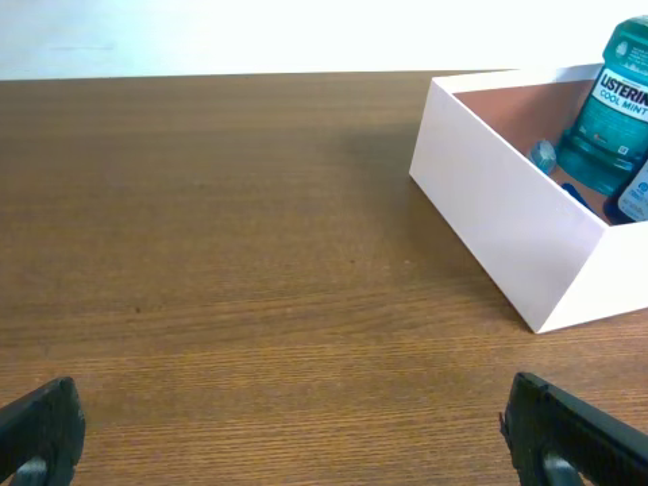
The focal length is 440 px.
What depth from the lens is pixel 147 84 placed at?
543mm

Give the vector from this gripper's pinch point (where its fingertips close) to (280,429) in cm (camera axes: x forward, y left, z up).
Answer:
(14.1, 1.7, -6.7)

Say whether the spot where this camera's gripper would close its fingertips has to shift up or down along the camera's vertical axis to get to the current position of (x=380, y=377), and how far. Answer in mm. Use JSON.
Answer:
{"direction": "down", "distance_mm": 46}

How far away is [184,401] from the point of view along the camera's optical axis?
243 mm

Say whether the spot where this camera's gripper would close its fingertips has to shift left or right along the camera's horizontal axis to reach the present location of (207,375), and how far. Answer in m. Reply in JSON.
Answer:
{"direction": "left", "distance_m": 0.063}

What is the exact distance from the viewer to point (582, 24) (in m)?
0.602

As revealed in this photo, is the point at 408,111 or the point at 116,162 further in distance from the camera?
the point at 408,111

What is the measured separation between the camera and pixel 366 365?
27.0 cm

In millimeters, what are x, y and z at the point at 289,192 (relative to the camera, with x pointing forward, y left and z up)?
(393, 31, 45)

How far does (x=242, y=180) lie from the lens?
0.402m

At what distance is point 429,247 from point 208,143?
24.8 centimetres

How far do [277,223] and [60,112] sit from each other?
31.5 centimetres

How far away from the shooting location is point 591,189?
42.0 cm

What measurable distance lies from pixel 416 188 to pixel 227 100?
0.259 m

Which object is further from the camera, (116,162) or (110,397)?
(116,162)

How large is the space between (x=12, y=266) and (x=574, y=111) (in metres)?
0.501

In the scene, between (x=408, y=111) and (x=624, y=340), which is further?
(x=408, y=111)

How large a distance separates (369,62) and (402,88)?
6.6 cm

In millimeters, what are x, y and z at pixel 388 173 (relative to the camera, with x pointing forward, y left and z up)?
(427, -61, 67)

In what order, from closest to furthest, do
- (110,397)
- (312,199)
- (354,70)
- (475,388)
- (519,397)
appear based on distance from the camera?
1. (519,397)
2. (110,397)
3. (475,388)
4. (312,199)
5. (354,70)

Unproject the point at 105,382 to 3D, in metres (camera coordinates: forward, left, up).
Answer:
(0.247, 0.127, -0.081)

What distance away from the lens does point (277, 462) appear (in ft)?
0.733

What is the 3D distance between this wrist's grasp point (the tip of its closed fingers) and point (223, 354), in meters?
0.184

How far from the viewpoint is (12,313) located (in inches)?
10.85

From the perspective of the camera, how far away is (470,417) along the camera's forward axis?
0.823 ft

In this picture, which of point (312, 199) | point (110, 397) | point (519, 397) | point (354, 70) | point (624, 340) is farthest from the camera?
point (354, 70)

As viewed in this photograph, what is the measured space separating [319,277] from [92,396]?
0.163 m
